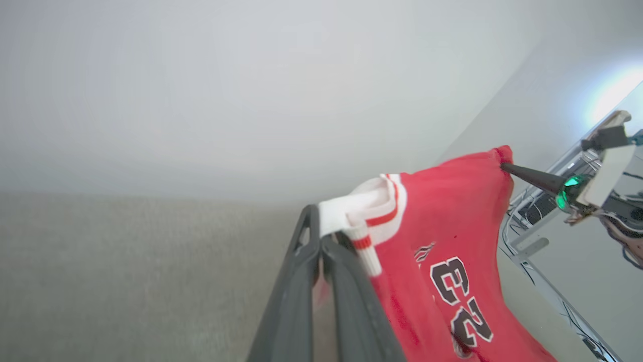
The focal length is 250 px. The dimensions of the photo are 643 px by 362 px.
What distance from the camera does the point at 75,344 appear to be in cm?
15.0

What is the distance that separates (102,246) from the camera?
207 millimetres

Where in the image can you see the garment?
(451, 215)

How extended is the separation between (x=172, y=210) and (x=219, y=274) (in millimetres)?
93

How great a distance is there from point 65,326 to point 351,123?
0.47m

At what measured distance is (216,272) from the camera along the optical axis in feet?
0.77

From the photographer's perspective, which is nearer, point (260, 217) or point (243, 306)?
point (243, 306)

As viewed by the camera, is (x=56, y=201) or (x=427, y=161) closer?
(x=56, y=201)

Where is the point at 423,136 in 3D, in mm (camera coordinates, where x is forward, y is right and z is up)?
(613, 255, 90)

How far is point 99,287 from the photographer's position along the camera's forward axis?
18.1cm

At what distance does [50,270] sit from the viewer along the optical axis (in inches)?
6.89

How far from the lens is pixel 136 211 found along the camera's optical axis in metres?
0.25

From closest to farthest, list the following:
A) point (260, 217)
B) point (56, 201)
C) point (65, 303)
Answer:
point (65, 303)
point (56, 201)
point (260, 217)

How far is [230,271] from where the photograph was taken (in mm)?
240

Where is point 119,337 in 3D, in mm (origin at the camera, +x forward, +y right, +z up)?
(164, -140, -115)

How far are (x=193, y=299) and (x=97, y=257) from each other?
86 millimetres

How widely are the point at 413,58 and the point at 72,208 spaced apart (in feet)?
1.70

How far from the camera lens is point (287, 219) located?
13.10 inches
